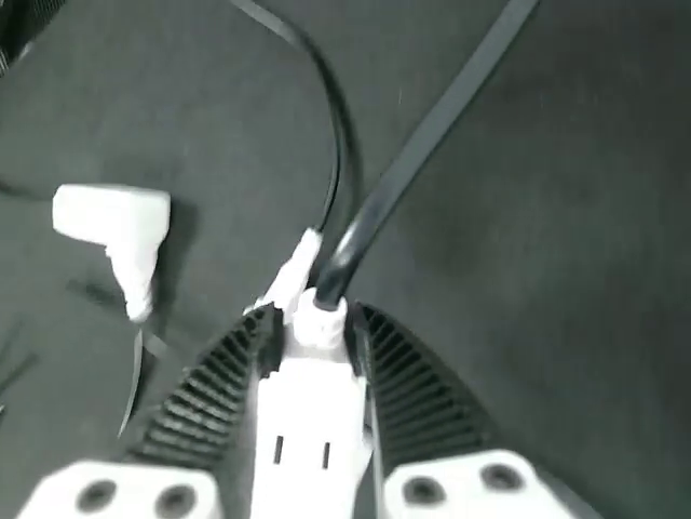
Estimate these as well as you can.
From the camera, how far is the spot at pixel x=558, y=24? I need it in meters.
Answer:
approx. 0.178 m
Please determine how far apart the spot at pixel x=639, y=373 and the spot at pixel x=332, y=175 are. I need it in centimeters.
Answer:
approx. 14.1 cm
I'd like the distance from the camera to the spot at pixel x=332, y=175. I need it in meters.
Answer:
approx. 0.212 m
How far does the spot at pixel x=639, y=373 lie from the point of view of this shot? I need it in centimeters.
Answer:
approx. 18.0 cm
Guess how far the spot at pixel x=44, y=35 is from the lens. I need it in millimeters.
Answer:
approx. 267 mm
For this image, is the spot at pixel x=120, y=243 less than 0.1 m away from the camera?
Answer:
no
